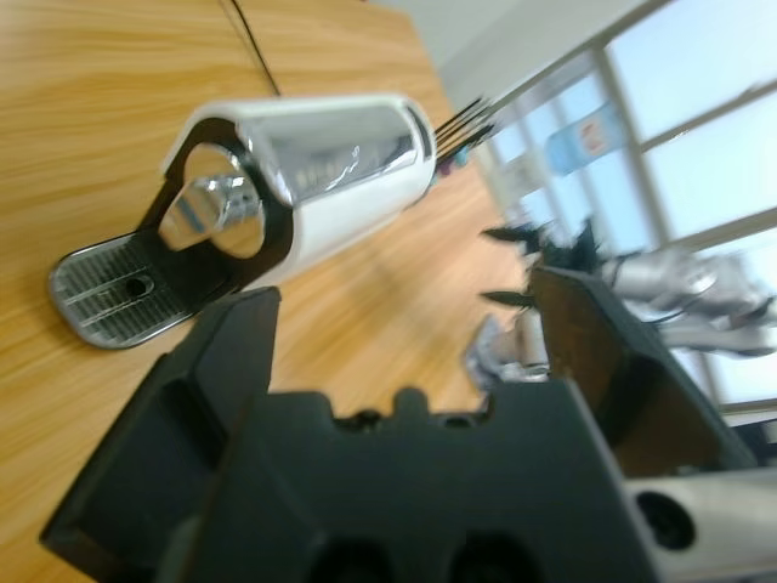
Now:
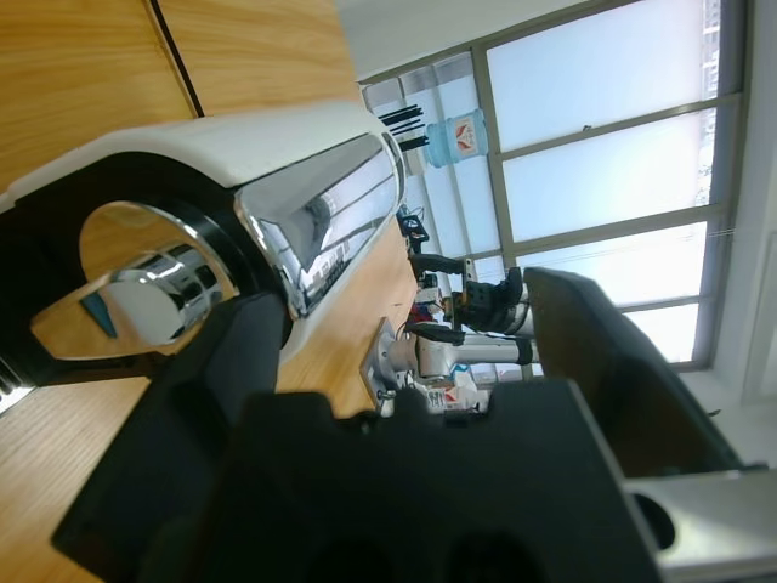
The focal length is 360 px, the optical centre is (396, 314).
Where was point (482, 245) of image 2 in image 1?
[632, 248]
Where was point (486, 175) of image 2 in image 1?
[624, 172]
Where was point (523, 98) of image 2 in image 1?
[659, 80]
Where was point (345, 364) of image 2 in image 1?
[443, 352]
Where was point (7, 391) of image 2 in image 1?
[170, 313]
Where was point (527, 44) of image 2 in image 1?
[652, 24]
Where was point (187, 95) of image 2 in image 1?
hidden
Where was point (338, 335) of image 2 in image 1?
[434, 323]
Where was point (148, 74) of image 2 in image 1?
hidden
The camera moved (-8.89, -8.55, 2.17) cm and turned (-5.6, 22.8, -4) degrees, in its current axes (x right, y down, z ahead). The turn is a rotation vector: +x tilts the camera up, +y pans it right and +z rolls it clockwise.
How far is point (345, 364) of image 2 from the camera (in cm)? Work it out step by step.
Same point in image 1: (443, 352)
Lens distortion: small
With the camera's turn undone = (443, 352) rotated by (5.6, -22.8, 4) degrees = (296, 315)
Parallax in x = 296 - 345 = -49 px
Pixels from centre = 296 - 396 = -100 px
Depth = (focal length · move right - pixels from centre · move ahead) / parallax = (360 · (-8.89) - (-100) · 2.17) / (-49) = (-3200.4 - (-217)) / (-49) = -2983.4 / (-49) = 60.9 cm
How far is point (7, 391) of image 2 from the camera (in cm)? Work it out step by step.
Same point in image 1: (170, 313)
Lens distortion: too large to triangulate
Depth by eye ≈ 18.7 cm
